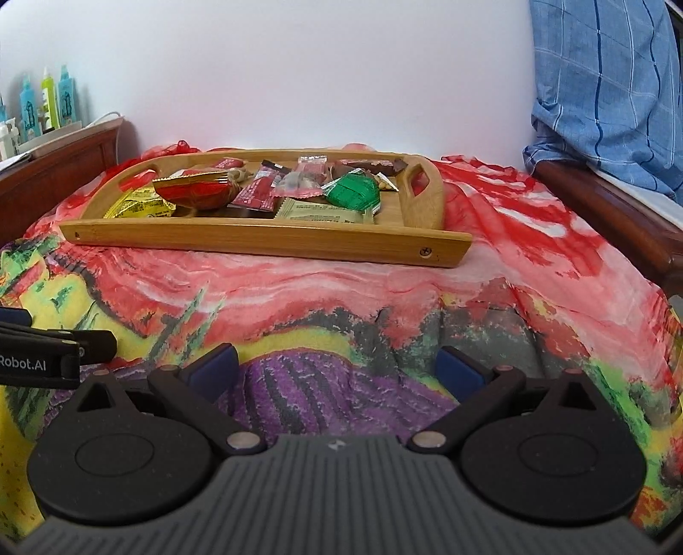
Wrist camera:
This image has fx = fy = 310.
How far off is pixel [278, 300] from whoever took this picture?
18.9 centimeters.

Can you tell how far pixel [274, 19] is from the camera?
49.0 centimeters.

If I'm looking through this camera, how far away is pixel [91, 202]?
25.8 centimeters.

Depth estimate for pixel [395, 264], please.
21.8 centimeters.

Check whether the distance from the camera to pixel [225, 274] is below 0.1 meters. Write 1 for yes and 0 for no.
0

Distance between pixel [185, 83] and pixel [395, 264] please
66.9 centimeters.

